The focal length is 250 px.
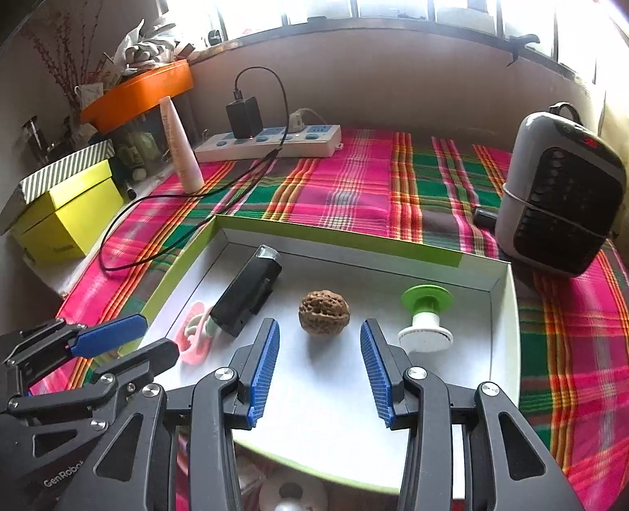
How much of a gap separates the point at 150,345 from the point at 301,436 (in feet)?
0.317

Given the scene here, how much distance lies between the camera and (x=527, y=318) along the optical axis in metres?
0.138

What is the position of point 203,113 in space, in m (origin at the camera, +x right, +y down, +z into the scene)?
(-0.262, -0.335, 0.486)

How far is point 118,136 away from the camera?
1.182 ft

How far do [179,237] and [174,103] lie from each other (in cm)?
37.5

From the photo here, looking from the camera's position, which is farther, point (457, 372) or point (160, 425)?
point (457, 372)

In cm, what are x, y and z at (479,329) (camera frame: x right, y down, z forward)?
(11.5, 5.0, 14.2)

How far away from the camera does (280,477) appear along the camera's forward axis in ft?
0.316

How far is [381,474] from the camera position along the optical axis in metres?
0.095

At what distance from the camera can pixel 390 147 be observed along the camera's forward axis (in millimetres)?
344

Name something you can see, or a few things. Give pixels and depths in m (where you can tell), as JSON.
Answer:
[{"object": "pink clip", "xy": [192, 336], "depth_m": 0.151}, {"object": "power strip", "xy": [270, 145], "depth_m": 0.345}, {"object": "spool", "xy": [426, 321], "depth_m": 0.126}, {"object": "walnut", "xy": [324, 313], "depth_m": 0.146}, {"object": "small heater", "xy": [561, 196]}, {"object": "plaid cloth", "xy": [361, 184], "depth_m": 0.278}]

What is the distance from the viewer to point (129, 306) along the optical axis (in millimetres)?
200

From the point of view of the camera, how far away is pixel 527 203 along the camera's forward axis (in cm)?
13.3

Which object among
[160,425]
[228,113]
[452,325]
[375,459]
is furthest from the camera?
[228,113]

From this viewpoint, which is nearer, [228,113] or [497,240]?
[497,240]

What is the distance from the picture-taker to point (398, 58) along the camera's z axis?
0.326 meters

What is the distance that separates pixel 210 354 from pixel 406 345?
5.18 inches

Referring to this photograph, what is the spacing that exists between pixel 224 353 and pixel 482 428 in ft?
0.516
